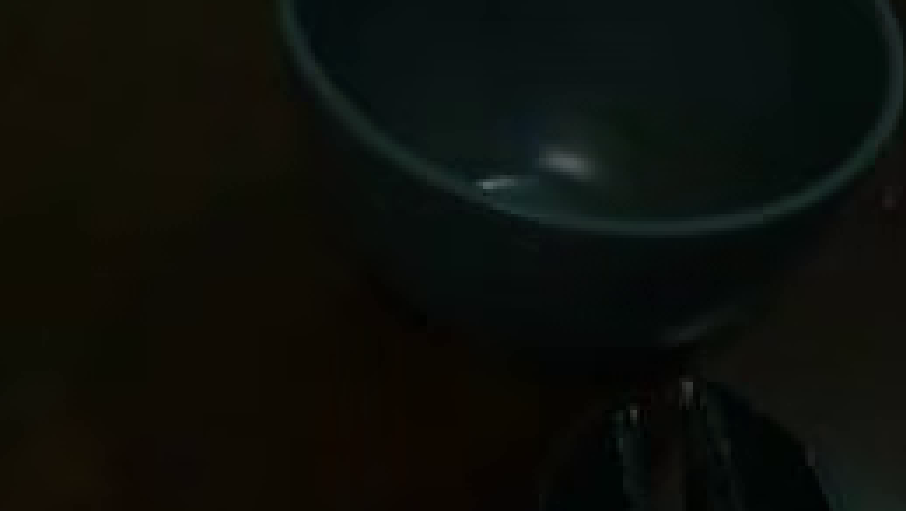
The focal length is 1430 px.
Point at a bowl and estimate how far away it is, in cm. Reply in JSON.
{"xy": [596, 75], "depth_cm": 29.2}
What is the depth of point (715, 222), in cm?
21.8
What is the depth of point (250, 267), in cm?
27.9
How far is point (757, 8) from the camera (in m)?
0.281
